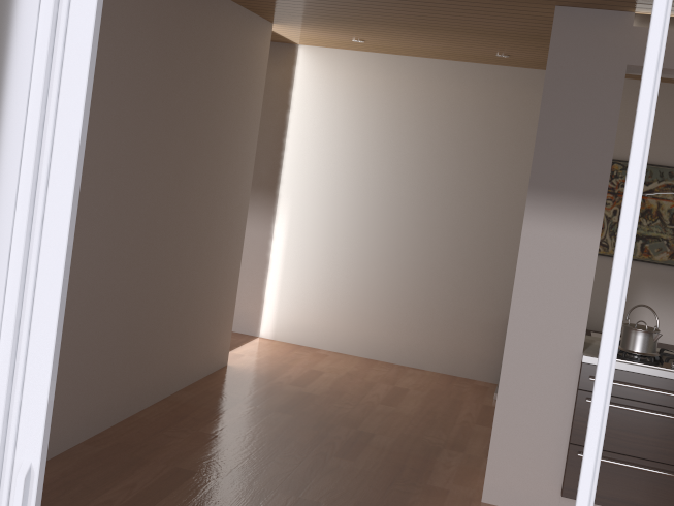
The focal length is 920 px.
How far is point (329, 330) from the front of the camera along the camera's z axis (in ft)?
27.3

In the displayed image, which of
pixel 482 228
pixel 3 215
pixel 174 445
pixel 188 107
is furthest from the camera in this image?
pixel 482 228

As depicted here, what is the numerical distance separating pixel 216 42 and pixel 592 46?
2.46 m

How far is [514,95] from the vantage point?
306 inches

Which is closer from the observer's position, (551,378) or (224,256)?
(551,378)

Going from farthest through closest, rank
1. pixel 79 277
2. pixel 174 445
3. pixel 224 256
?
pixel 224 256 → pixel 174 445 → pixel 79 277

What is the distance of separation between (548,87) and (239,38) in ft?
7.98

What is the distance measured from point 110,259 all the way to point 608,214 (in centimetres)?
438

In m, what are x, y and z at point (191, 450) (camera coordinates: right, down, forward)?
(-0.82, 1.11, 5.21)

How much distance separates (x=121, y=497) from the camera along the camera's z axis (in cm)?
443

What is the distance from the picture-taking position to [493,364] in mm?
7981

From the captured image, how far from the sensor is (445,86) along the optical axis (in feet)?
25.9

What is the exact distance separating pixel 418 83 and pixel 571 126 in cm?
325

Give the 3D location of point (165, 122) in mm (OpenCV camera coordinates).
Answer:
(-1028, -783, 5422)

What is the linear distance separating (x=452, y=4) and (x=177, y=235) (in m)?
2.25

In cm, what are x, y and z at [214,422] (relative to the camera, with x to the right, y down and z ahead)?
(-77, 106, 578)

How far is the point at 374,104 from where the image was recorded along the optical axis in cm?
807

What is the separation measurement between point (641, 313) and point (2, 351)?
21.8 feet

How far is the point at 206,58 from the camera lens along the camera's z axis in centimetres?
586

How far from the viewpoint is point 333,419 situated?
6.23 metres

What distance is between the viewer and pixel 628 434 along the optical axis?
4.83m

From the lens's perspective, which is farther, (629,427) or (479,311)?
(479,311)
